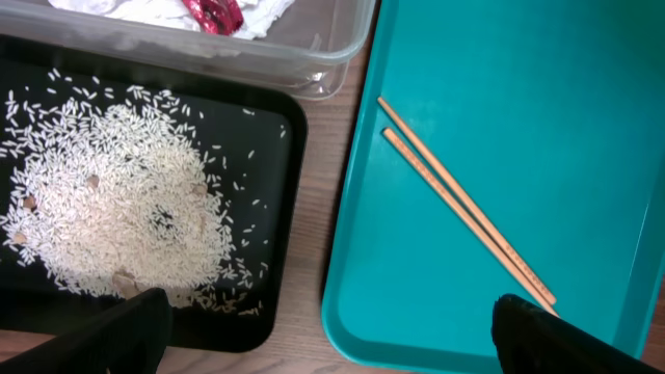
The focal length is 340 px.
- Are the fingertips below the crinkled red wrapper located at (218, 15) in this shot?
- Yes
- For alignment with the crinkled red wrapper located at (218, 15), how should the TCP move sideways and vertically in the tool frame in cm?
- Left: 7.6 cm, then up: 7.7 cm
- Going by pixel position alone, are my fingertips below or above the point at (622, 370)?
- Above
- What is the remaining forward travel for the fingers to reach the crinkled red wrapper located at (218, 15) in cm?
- 18.0 cm
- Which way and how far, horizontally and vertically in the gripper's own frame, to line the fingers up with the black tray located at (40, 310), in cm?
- Left: 21.8 cm, then down: 11.9 cm
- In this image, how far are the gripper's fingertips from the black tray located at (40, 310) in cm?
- 27.3 cm
